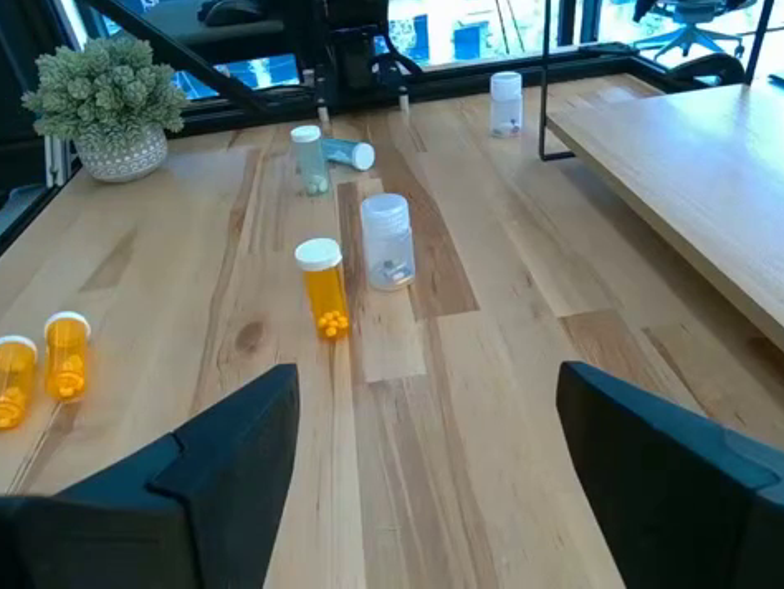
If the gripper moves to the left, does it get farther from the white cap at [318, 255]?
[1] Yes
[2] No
2

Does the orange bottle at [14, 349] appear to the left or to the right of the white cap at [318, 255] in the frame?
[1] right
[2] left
2

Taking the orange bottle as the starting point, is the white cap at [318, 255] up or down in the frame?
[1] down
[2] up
2

